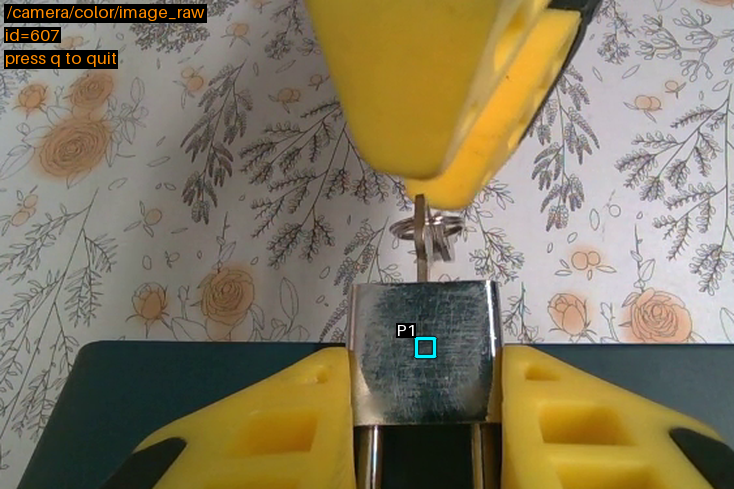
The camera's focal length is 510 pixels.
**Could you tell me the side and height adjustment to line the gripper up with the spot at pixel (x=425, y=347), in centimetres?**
0.0 left, 0.7 up

